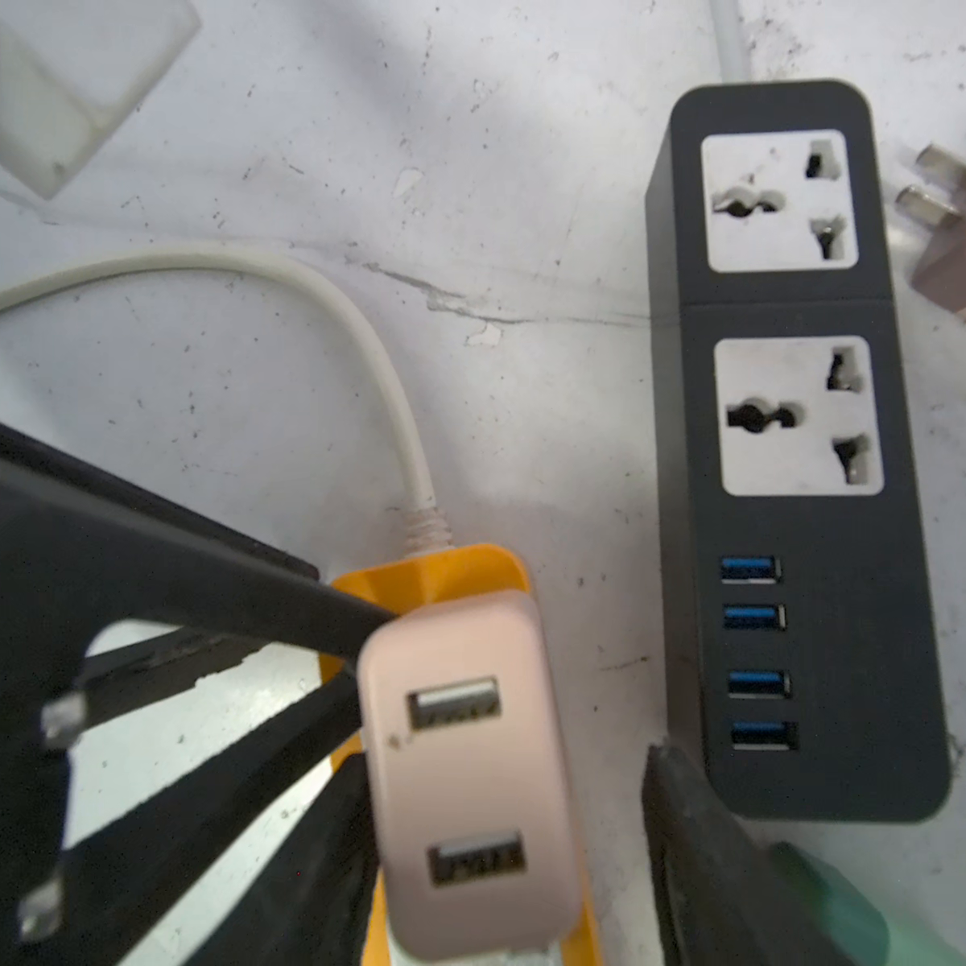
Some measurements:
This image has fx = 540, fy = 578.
Compared with the black power strip, which side is the pink USB plug on in the image, left or right?

Left.

Relative to the pink USB plug, is the black power strip closer to or farther from the camera?

Farther.

Please state whether the pink USB plug is down or up from the black power strip in the image frame.

Down.

